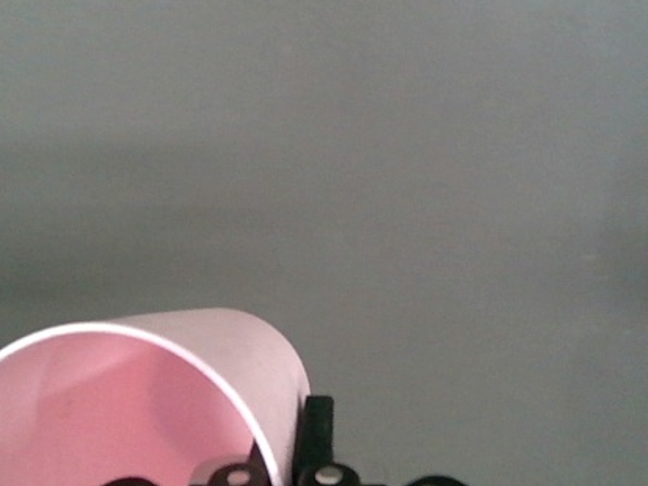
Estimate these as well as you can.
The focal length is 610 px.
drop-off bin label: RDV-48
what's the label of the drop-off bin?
the drop-off bin label is RDV-48.
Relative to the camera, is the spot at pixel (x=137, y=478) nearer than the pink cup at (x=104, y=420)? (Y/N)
Y
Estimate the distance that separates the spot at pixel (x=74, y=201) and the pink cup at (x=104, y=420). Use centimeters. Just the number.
37.9
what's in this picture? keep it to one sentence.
a pink cup sits at the bottom left, with black gripper parts at its rim, in front of a plain grey surface.
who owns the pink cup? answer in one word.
unknown
